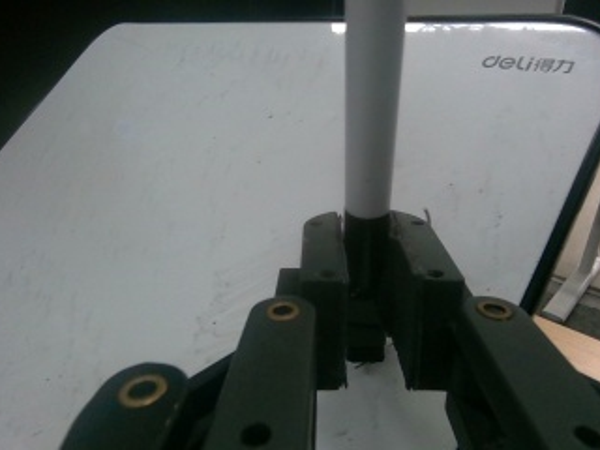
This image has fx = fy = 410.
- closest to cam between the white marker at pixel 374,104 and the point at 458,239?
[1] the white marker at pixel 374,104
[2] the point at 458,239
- [1]
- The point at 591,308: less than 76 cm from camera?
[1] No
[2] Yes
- [1]
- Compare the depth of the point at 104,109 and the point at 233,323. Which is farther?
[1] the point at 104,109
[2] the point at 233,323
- [1]
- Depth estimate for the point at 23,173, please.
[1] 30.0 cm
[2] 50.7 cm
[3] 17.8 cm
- [1]
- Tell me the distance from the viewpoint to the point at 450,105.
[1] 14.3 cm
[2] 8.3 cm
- [1]
